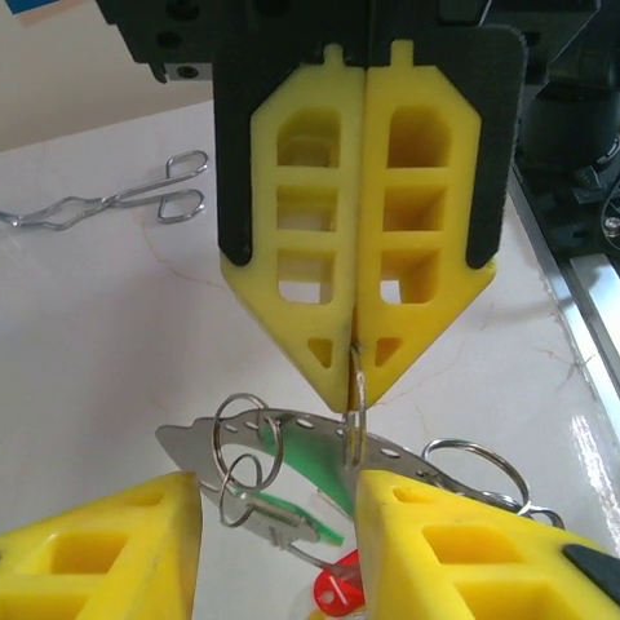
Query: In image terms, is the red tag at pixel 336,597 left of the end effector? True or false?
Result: False
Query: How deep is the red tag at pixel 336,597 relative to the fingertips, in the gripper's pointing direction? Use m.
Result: I'd say 0.085 m.
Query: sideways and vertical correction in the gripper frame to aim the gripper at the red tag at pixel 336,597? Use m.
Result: The gripper should go 0.029 m right and 0.152 m down.
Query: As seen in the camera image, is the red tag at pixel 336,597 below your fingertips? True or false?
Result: True.
